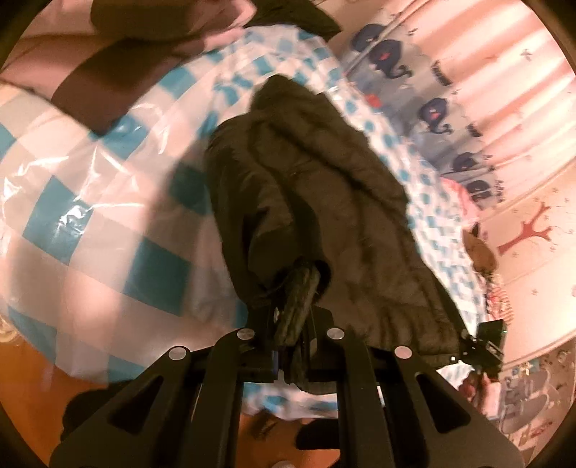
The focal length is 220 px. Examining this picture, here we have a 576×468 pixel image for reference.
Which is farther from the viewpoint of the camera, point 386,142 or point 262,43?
point 386,142

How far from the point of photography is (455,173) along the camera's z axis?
117.2 cm

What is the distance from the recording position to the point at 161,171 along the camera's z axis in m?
0.191

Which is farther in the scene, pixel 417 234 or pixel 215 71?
pixel 417 234

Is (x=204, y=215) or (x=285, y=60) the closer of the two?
(x=204, y=215)

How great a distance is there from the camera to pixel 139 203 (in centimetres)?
16.6

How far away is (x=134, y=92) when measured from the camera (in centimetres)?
15.2

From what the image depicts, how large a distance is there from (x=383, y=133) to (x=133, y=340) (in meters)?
0.960

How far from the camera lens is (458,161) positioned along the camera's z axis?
3.541 ft

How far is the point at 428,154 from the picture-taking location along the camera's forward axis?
110.0 centimetres

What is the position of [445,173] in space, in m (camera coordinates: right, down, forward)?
(1.089, -0.409, 1.186)

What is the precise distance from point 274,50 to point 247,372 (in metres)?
0.726

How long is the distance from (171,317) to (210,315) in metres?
0.034

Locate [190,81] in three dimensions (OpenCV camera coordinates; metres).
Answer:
(-0.126, -0.201, 0.223)

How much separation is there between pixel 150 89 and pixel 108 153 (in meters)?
0.096

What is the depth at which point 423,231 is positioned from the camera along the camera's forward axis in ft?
2.372

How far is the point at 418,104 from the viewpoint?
876 millimetres
